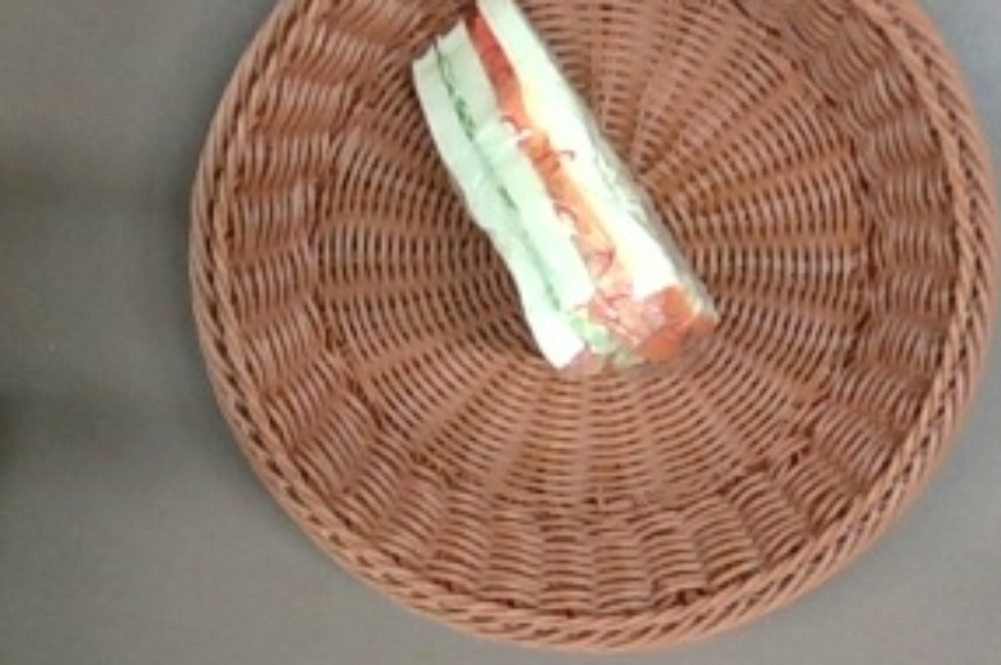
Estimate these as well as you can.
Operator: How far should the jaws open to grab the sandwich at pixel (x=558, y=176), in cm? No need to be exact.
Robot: 5 cm
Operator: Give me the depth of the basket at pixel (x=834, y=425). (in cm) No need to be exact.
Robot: 54 cm
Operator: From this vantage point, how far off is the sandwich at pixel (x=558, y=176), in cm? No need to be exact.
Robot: 44 cm
